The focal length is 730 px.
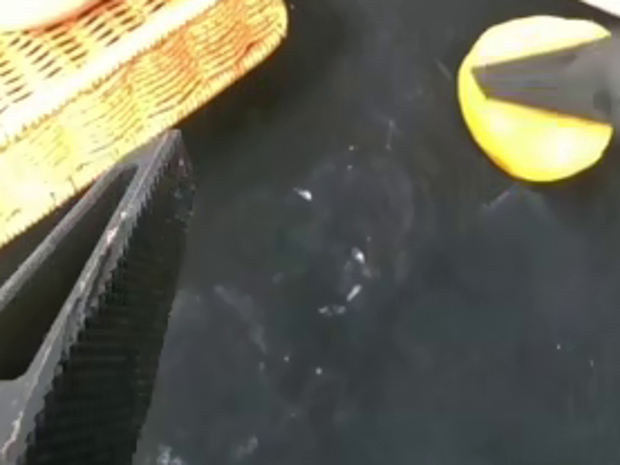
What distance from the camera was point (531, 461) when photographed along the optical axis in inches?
11.12

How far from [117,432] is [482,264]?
0.237 meters

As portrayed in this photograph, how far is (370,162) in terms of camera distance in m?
0.329

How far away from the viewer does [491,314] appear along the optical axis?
30.3cm

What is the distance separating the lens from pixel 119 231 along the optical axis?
98 millimetres

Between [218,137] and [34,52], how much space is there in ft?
0.310

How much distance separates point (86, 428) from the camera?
0.283ft

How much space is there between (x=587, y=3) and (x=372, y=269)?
0.611 feet

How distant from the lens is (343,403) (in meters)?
0.293

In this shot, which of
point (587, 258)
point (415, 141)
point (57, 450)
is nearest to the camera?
point (57, 450)

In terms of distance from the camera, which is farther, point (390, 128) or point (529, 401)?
point (390, 128)

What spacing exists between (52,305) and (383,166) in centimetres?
25.0

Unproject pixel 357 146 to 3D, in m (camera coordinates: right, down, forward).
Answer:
(0.022, -0.040, 0.332)

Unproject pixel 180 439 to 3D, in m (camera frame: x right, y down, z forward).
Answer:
(-0.048, 0.078, 0.290)

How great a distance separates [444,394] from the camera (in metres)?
0.293

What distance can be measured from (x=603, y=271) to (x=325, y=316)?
0.123 m

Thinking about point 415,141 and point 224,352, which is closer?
point 224,352

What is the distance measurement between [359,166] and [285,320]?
0.253 ft

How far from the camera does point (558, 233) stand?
315 millimetres

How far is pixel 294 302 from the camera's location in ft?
1.010

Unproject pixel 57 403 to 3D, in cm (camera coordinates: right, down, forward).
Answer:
(-2.6, 1.7, 8.0)

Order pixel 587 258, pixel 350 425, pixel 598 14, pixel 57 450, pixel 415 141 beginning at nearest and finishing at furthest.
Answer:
pixel 57 450 → pixel 350 425 → pixel 587 258 → pixel 415 141 → pixel 598 14

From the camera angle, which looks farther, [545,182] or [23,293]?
[545,182]
